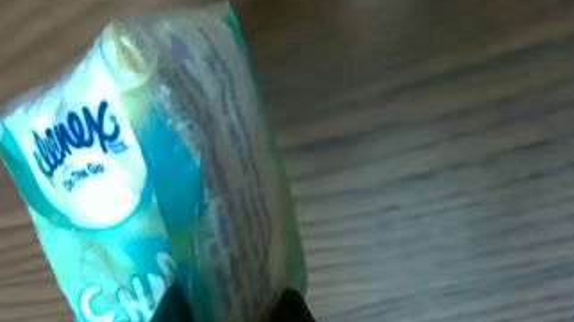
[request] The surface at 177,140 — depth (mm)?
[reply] About 75 mm
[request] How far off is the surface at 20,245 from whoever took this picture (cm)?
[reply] About 22.8 cm
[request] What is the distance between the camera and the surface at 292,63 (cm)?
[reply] About 16.5 cm
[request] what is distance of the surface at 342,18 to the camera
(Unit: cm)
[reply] About 15.5 cm
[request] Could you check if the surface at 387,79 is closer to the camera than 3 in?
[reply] No
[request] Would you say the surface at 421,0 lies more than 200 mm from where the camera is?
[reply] No
